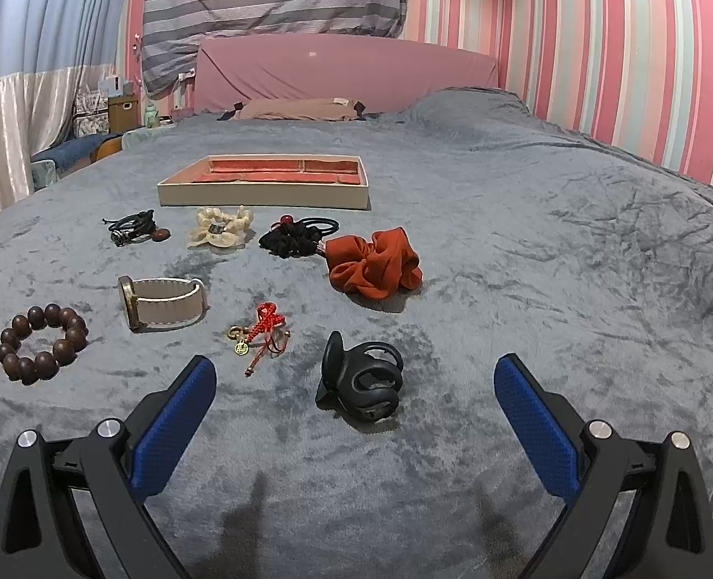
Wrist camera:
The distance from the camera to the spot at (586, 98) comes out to 1082 mm.
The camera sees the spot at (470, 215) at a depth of 480 mm.
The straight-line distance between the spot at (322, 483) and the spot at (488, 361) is 152 mm.
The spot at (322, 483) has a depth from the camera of 150 mm.
